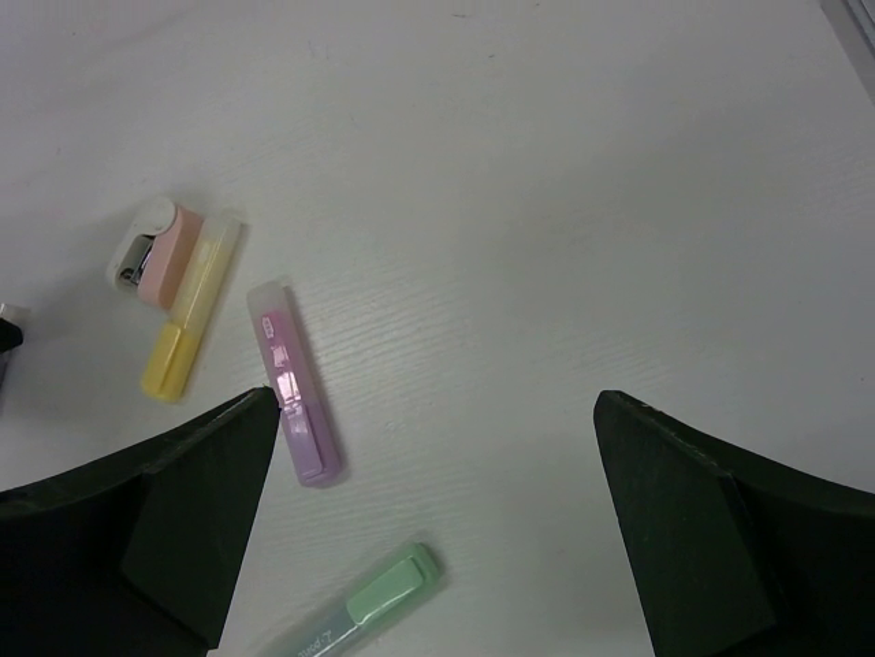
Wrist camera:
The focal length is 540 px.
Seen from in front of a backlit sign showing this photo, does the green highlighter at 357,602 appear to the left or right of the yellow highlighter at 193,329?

right

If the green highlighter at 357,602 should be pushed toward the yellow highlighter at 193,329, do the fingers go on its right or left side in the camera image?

right

